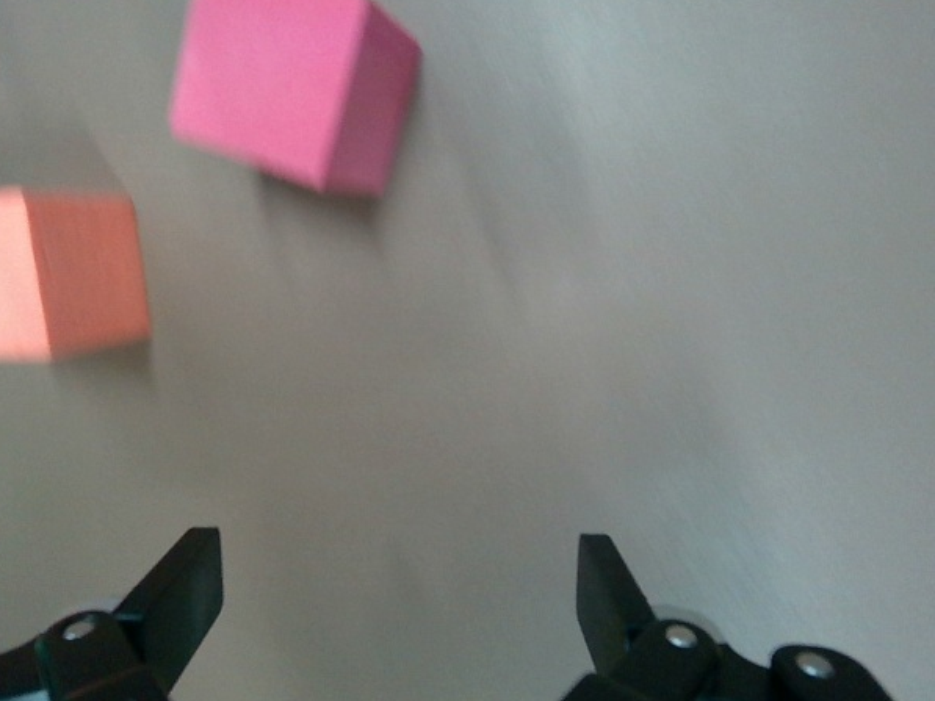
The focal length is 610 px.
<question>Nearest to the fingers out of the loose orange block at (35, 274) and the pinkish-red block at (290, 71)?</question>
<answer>the pinkish-red block</answer>
